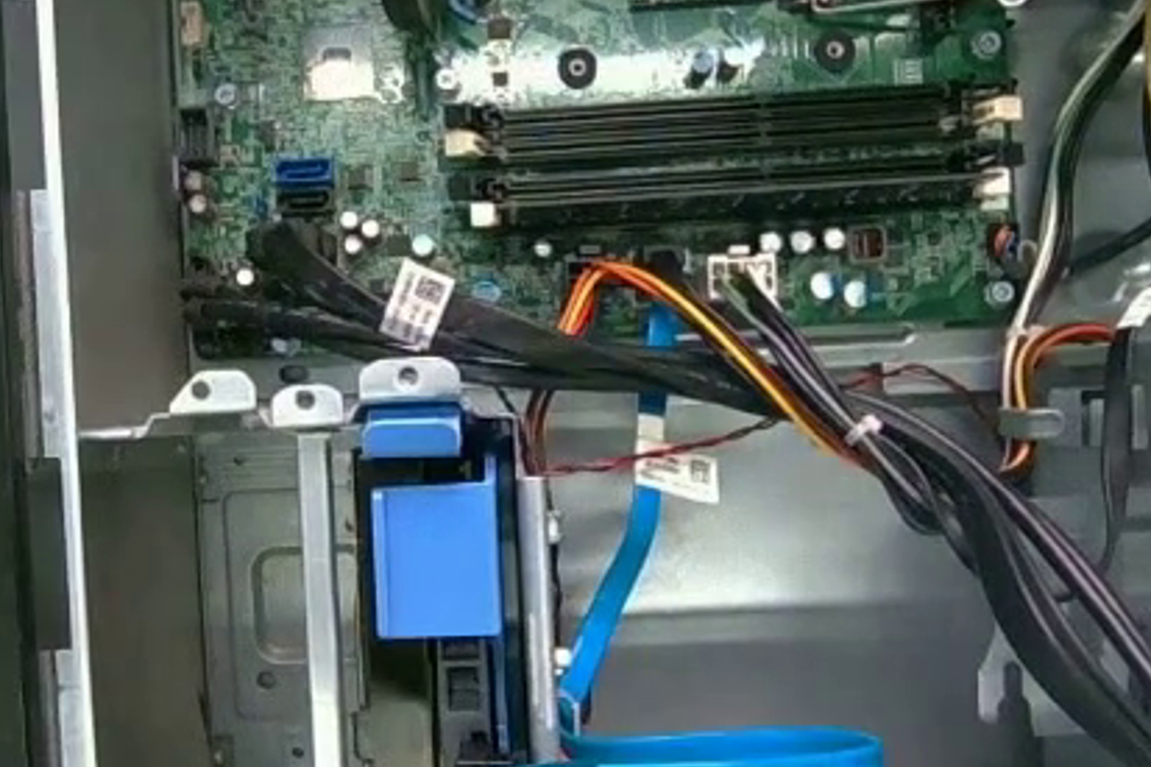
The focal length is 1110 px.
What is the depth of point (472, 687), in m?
0.195
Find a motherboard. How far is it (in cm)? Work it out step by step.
Position in the image: (514, 29)
Endpoints: (176, 34), (1010, 34)
Apparent size = 1010 - 176 = 834 px
Physical size ≈ 24.6 cm
Distance from the camera = focal length * physical size / apparent size = 1110 * 24.6 / 834 = 32.7 cm
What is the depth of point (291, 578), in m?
0.350
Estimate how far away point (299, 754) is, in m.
0.350
